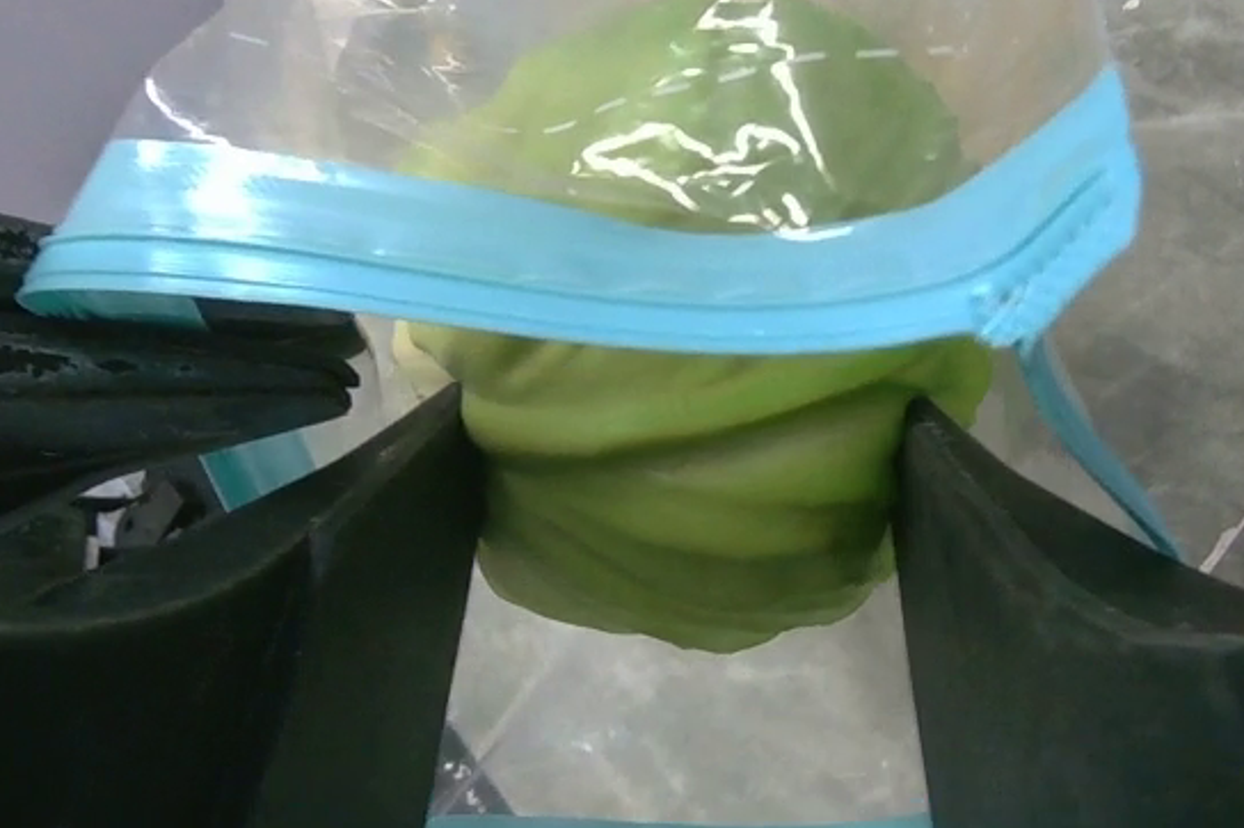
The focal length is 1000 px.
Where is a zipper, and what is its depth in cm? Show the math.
Pixel: (609, 257)
Endpoints: (25, 283), (1142, 197)
Span in the image = sqrt((1142 - 25)**2 + (283 - 197)**2) = 1120 px
True span ~ 10.9 cm
Distance from the camera = focal length * true span / span in the image = 1000 * 10.9 / 1120 = 9.7 cm
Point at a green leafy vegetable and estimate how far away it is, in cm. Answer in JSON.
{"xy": [678, 543], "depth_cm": 12.8}
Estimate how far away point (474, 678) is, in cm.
35.0
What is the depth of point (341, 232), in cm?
9.1
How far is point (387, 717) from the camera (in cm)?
10.4
